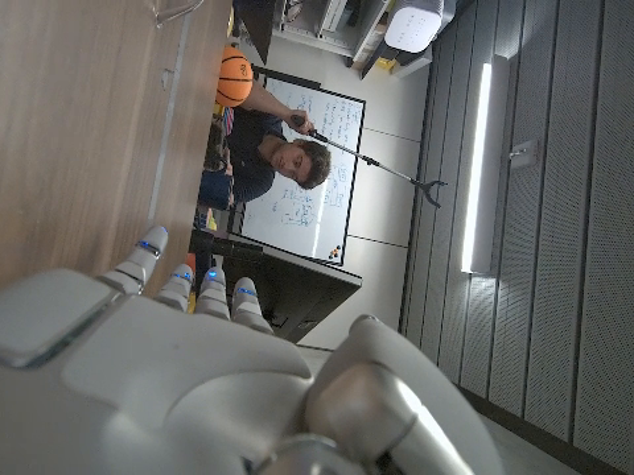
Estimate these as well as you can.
(1) Next: the point at [470, 213] or the point at [445, 173], which is closer to the camera?
(A) the point at [470, 213]
(B) the point at [445, 173]
Solution: (A) the point at [470, 213]
(2) Guess how far the point at [458, 194] is from the lens.
(A) 427 centimetres
(B) 220 centimetres
Solution: (B) 220 centimetres
(3) Say the depth of the point at [509, 238].
(A) 101 centimetres
(B) 319 centimetres
(C) 567 centimetres
(D) 179 centimetres
Solution: (D) 179 centimetres
